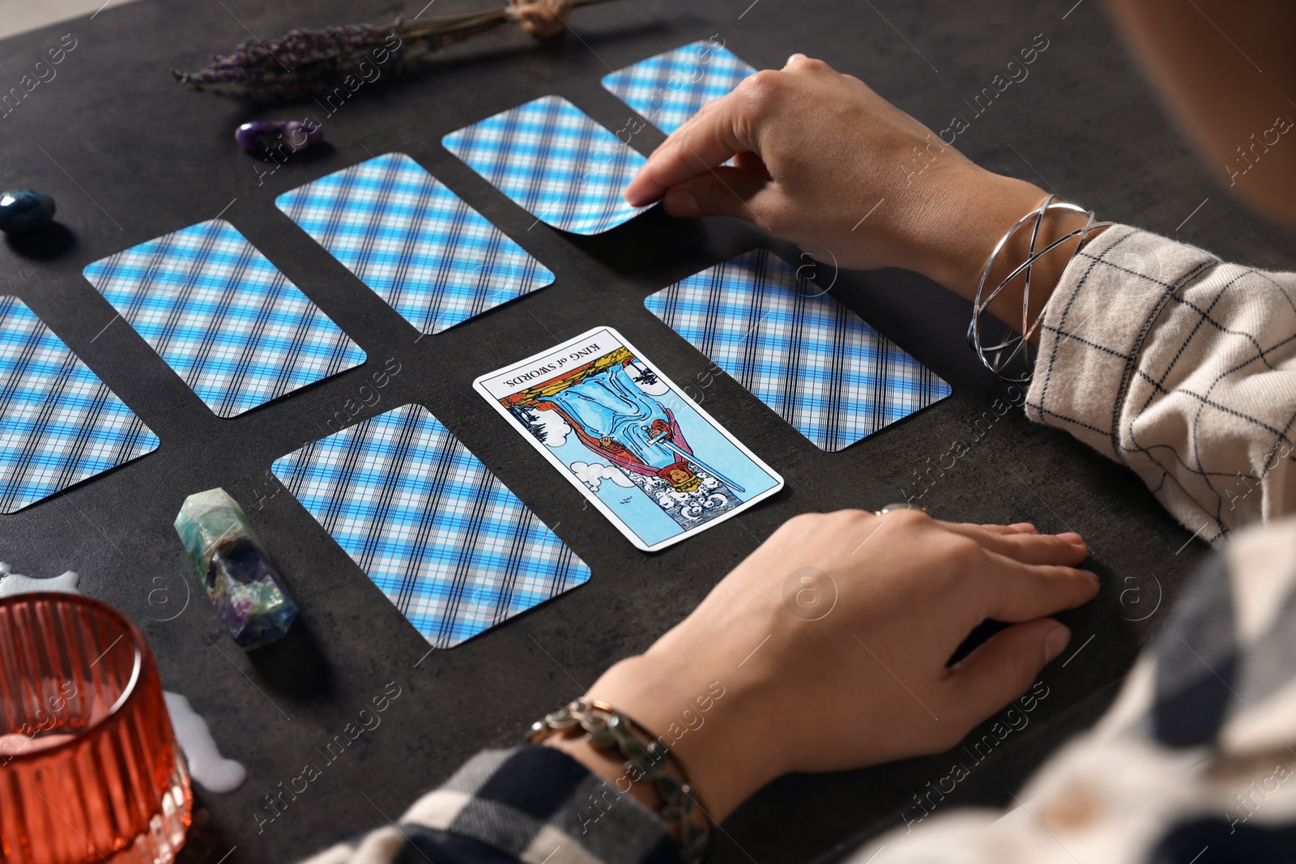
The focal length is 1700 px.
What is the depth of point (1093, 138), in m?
0.70
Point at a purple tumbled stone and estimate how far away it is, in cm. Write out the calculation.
Position in the image: (278, 135)
Endpoints: (235, 136), (323, 135)
Span in the image = √((323 − 235)² + (136 − 135)²) = 88 px
Actual span ≈ 3.5 cm
Depth = focal length × actual span ÷ span in the image = 1700 × 3.5 ÷ 88 = 67.6 cm
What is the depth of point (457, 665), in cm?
52.0
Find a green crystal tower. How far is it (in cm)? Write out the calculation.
Position in the image: (235, 569)
Endpoints: (194, 494), (274, 640)
Span in the image = √((274 − 194)² + (640 − 494)²) = 166 px
Actual span ≈ 5.1 cm
Depth = focal length × actual span ÷ span in the image = 1700 × 5.1 ÷ 166 = 52.2 cm
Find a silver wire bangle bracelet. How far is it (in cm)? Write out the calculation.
Position in the image: (1028, 326)
Endpoints: (988, 368), (1060, 201)
Span in the image = √((1060 − 988)² + (368 − 201)²) = 182 px
Actual span ≈ 6.5 cm
Depth = focal length × actual span ÷ span in the image = 1700 × 6.5 ÷ 182 = 60.7 cm
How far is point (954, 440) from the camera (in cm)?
58.5
